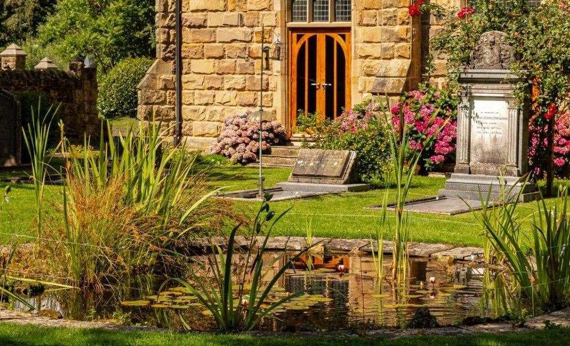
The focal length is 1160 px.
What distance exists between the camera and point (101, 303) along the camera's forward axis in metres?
8.50

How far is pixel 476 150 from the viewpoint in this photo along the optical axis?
15482 mm

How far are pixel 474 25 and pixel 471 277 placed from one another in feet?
22.7

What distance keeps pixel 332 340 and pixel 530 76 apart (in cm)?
880

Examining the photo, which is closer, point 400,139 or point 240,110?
point 400,139

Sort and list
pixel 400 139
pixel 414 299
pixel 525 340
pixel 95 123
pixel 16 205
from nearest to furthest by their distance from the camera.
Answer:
pixel 525 340 < pixel 414 299 < pixel 16 205 < pixel 400 139 < pixel 95 123

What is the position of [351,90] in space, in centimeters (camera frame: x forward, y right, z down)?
(2124, 122, -151)

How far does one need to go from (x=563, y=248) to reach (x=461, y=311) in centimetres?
85

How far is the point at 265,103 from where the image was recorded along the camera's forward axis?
72.1ft

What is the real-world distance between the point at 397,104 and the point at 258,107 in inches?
139

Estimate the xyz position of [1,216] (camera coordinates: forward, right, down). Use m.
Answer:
(12.57, -3.07, 0.48)

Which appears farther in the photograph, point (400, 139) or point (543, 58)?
point (400, 139)

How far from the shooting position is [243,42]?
22.1m

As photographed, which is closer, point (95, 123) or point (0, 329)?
point (0, 329)

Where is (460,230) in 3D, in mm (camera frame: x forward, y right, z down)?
(11972, 1816, 596)

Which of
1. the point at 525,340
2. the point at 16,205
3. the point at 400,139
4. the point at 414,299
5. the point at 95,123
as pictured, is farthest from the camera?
the point at 95,123

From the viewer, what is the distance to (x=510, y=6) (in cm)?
1579

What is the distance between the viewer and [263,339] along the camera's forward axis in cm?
695

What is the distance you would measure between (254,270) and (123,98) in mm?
25667

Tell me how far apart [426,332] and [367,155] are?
10.1 meters

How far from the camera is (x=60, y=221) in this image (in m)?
9.24

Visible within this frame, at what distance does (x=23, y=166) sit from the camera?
792 inches

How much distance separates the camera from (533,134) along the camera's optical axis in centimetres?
1707
